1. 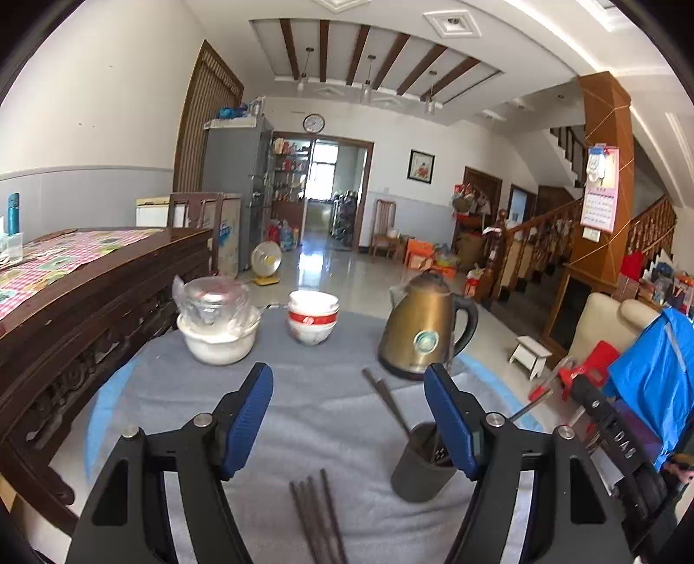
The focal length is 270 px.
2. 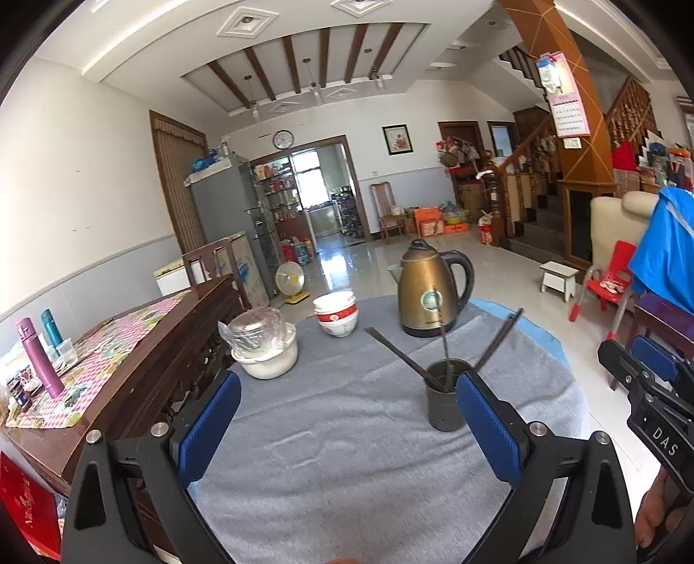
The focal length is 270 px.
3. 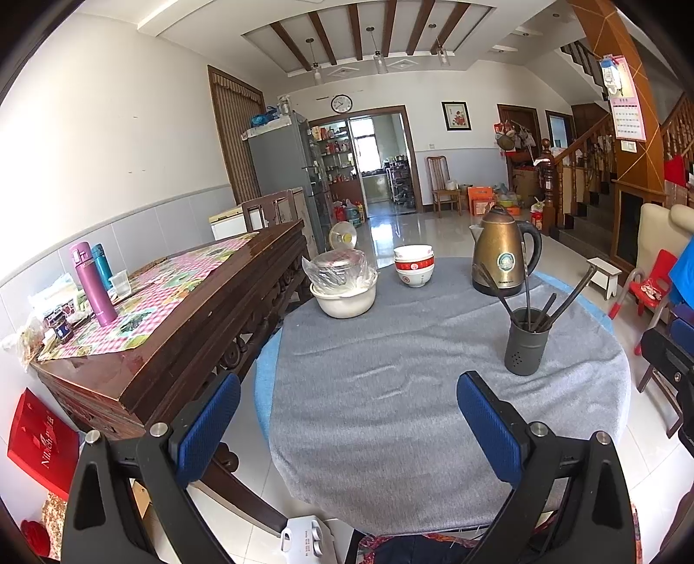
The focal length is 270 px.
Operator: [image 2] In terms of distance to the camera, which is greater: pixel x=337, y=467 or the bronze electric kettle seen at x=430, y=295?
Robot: The bronze electric kettle seen at x=430, y=295.
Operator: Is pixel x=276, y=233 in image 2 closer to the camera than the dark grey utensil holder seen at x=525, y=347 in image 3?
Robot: Nope.
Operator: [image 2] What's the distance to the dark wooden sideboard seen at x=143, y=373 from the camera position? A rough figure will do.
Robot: 43 centimeters.
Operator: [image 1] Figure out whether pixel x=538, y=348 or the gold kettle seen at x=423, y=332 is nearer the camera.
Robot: The gold kettle seen at x=423, y=332.
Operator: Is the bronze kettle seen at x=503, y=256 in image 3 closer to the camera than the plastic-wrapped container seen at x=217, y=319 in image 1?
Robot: Nope.
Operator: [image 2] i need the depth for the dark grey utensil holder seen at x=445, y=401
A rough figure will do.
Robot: 35 centimeters.
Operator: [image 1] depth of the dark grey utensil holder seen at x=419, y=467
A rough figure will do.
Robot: 26 centimeters.
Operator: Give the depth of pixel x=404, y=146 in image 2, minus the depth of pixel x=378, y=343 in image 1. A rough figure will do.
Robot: 355 centimeters.
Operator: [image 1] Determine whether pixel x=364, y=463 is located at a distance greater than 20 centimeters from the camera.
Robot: Yep.
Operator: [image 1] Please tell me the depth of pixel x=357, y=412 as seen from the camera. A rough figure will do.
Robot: 44 centimeters.
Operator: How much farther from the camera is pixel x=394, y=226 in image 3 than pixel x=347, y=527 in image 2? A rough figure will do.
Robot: 367 centimeters.
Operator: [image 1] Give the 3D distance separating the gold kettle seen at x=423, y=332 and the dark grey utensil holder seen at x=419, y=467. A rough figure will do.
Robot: 30 centimeters.
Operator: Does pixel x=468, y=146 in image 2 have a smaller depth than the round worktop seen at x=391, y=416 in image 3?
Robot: Nope.
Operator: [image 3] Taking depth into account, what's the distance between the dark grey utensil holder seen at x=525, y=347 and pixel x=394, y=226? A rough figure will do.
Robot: 378 centimeters.
